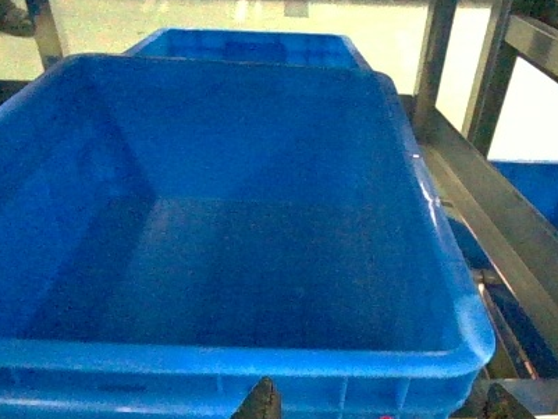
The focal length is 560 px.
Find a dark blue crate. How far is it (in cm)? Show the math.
Pixel: (195, 45)
Edges: (143, 40), (358, 52)
Apparent span = sqrt((358 - 143)^2 + (52 - 40)^2) = 215 px
Real span ≈ 33.1 cm
Distance = focal length * real span / apparent span = 560 * 33.1 / 215 = 86.2 cm
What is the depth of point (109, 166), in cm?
61.7
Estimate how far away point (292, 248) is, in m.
0.598
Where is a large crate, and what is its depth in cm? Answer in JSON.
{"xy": [148, 240], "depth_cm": 59.4}
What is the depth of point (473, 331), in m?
0.244
